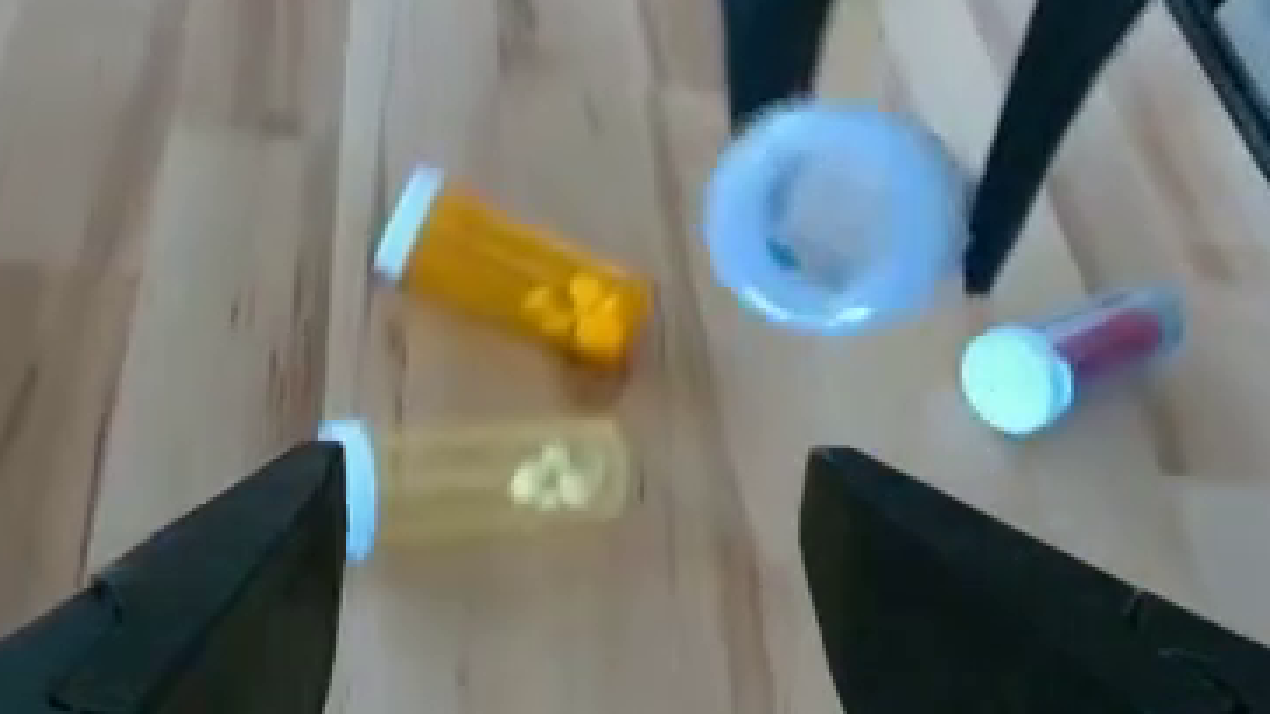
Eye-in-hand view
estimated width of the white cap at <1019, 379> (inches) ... 1.0
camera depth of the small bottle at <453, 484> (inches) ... 9.5
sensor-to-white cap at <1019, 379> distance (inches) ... 11.1
